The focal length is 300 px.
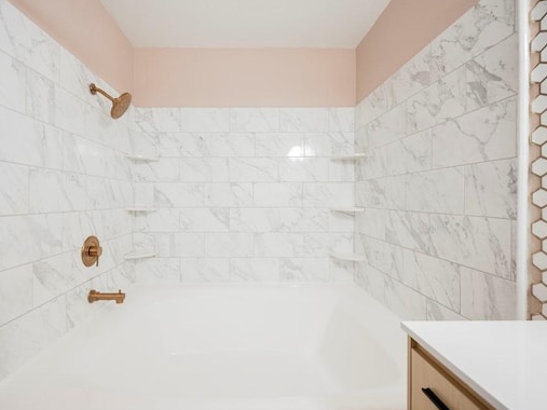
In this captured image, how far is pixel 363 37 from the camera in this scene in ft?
6.96

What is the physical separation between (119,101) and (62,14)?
0.45 meters

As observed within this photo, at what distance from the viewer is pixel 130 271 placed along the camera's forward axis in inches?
80.6

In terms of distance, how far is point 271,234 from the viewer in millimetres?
2210

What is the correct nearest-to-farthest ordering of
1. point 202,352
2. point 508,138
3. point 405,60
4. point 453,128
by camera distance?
point 508,138
point 453,128
point 405,60
point 202,352

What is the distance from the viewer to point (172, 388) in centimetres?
159

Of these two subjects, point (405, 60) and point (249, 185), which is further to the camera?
point (249, 185)

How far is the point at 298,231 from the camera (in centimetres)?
223

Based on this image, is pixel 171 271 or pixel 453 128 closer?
pixel 453 128

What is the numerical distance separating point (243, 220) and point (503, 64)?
5.32ft

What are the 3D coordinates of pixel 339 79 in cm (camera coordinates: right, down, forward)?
(48, -94, 225)

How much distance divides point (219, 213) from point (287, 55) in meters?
1.28

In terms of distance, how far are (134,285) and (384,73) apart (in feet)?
7.09

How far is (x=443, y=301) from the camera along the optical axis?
1294 mm

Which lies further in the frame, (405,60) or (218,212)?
(218,212)

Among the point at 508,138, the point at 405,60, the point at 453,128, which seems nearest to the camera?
the point at 508,138

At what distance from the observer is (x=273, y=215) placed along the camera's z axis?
221cm

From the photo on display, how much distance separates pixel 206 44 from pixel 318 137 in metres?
1.07

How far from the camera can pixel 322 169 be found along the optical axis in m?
2.24

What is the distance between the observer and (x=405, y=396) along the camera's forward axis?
3.16ft

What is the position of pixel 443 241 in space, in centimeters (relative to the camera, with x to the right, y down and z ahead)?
(69, 15, 129)

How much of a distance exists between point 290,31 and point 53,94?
151 centimetres

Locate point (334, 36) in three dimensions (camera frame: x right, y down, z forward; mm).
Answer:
(416, -1177, 2090)
